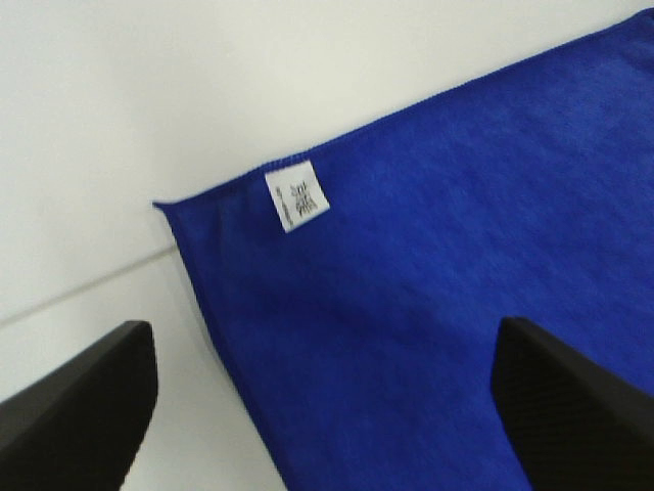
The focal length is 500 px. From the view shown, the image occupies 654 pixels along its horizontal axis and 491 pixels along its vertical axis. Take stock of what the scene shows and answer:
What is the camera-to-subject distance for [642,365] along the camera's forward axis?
25.7cm

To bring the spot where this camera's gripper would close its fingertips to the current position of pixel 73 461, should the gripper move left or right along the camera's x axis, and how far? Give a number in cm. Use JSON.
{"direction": "left", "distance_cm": 4.1}

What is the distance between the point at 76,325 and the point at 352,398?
0.136m

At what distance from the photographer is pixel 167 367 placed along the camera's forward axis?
240mm

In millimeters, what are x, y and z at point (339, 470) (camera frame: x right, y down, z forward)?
(7, 112, 231)

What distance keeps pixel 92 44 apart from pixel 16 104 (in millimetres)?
54

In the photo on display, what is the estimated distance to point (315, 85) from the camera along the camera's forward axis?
297mm

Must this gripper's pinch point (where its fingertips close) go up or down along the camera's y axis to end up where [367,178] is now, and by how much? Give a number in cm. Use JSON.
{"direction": "up", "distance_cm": 5.6}

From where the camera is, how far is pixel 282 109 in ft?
0.951

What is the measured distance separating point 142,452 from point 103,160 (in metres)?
0.148

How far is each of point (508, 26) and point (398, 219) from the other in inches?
6.02

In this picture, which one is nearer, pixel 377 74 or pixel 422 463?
pixel 422 463

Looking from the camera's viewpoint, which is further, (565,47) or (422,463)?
(565,47)

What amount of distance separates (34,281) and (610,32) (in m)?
0.367

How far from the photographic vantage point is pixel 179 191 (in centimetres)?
26.9

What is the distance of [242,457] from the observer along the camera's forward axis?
23.1 centimetres

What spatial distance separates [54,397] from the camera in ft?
0.271

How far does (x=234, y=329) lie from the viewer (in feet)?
0.810

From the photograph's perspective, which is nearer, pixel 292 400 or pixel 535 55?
pixel 292 400

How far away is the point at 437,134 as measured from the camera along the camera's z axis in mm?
292

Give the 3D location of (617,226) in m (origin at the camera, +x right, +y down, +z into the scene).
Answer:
(0.161, 0.002, 0.281)

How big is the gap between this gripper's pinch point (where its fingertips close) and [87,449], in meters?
0.053

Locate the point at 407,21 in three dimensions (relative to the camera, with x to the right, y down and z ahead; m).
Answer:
(0.051, -0.126, 0.318)

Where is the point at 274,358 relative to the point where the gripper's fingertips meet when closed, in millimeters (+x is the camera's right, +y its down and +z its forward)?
(-24, 34, 123)

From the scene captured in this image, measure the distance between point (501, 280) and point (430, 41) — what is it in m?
0.153
